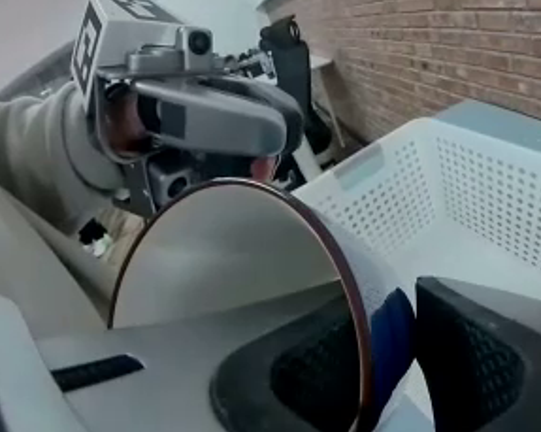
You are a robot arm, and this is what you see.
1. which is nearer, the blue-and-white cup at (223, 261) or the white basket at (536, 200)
the blue-and-white cup
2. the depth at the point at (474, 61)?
60.8 centimeters
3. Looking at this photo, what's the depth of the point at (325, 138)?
173.2 centimeters
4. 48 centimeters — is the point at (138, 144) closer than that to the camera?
yes
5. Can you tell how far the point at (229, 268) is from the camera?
14.9 centimeters
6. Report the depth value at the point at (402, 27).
88.7 centimeters
